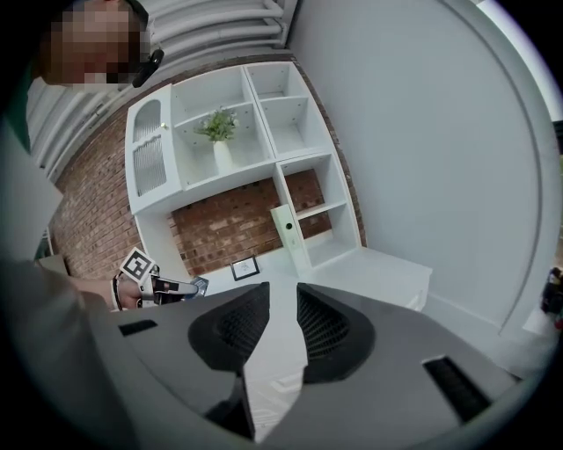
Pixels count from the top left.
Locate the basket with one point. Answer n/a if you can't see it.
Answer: n/a
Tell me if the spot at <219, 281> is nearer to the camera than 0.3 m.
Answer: no
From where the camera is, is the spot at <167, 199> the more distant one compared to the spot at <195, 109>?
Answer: no
